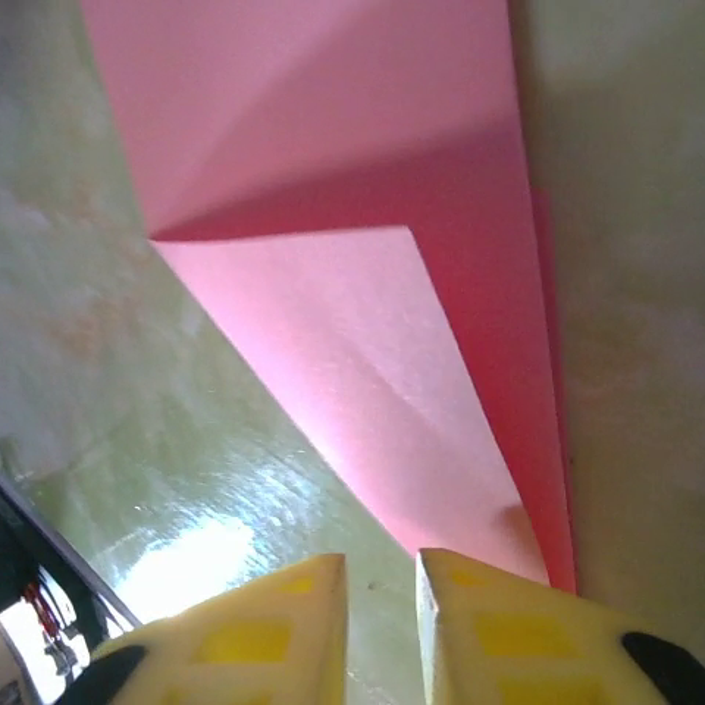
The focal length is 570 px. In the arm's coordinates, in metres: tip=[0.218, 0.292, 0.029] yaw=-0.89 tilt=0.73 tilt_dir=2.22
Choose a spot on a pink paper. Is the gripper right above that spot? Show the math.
Pink paper: pixel (326, 150)
Going straight down, the gripper lands at: (446, 521)
Error right in the picture ≈ -0.024 m
Error up in the picture ≈ 0.064 m
Picture right, in the arm's axes = (cos(yaw), sin(yaw)) = (cos(-0.89), sin(-0.89)) = (0.629, -0.777)
Picture up, in the arm's axes = (-sin(yaw), cos(yaw)) = (0.777, 0.629)
Move = error right × picture right + error up × picture up = -0.024 × (0.629, -0.777) + 0.064 × (0.777, 0.629) = (0.035, 0.059) m
Target = tip + move = (0.218, 0.292) + (0.035, 0.059) = (0.253, 0.351) m
Length of the move = √(0.035² + 0.059²) = 0.069 m
Lined up (within 0.02 m)? 0.069 ≥ 0.02, so no
